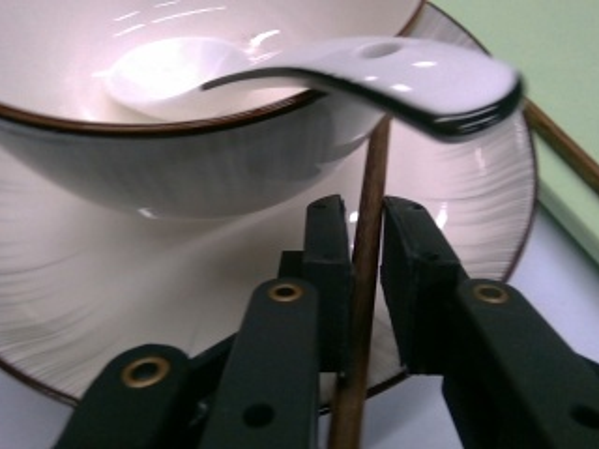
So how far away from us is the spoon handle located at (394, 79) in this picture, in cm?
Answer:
5.5 cm
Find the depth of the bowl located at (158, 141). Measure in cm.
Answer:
6.6 cm
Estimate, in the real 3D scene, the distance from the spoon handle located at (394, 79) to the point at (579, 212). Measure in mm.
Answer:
133 mm
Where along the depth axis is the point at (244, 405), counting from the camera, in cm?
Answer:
5.0 cm
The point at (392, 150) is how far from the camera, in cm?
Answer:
15.4 cm
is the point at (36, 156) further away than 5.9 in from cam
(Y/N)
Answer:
N
